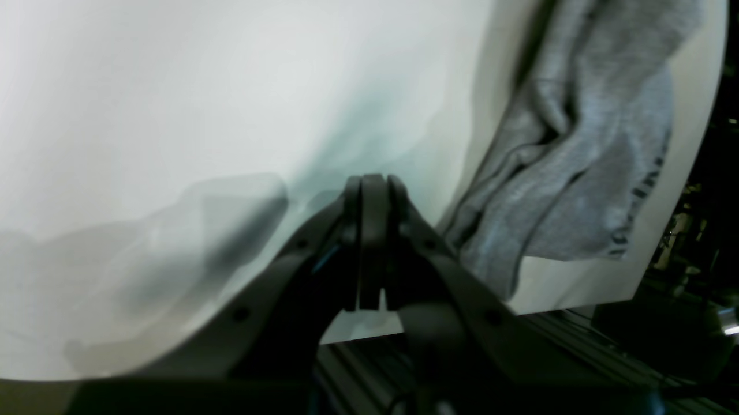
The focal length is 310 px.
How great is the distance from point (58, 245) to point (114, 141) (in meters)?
0.041

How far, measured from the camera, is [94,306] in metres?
0.120

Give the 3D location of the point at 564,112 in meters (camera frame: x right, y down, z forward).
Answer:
(0.118, -0.061, 0.195)

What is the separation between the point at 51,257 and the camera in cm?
10.7

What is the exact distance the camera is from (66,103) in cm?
9.6

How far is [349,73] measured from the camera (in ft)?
0.472

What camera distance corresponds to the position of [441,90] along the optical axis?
0.177 metres

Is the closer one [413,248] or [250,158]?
[413,248]

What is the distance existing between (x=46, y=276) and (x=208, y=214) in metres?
0.056

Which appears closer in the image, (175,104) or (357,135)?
(175,104)

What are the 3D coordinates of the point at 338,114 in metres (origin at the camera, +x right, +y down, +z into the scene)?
(-0.018, -0.045, 0.147)

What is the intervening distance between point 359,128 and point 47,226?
124 millimetres

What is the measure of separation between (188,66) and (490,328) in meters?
0.125

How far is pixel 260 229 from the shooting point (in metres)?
0.146

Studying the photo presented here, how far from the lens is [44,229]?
0.340ft

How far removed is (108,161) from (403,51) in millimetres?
132

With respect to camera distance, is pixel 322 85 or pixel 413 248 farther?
pixel 322 85

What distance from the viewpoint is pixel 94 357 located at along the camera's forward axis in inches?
4.98

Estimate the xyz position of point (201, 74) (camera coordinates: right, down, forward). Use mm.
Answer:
(-63, -49, 113)

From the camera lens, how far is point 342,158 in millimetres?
157

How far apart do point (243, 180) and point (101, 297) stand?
0.229 ft
